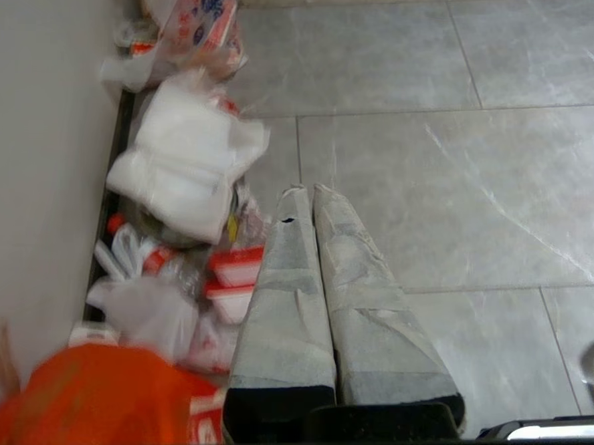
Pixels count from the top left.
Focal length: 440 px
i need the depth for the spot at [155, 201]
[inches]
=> Roughly 27.8 inches.
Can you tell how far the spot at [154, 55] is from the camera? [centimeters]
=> I'd estimate 82.8 centimeters.
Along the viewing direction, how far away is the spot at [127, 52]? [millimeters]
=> The spot at [127, 52] sits about 935 millimeters away.
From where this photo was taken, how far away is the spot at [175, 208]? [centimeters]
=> Roughly 70.9 centimeters from the viewpoint.
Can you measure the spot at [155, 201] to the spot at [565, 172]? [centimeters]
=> Straight line: 80.6 centimeters.
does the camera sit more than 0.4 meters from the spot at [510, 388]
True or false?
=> True
